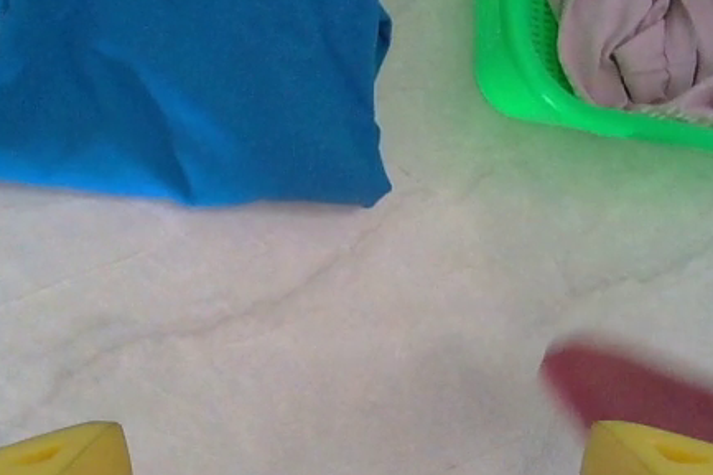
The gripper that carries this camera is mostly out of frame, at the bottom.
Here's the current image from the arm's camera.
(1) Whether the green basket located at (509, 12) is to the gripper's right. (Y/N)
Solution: Y
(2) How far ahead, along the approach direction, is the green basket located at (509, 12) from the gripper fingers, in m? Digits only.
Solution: 0.322
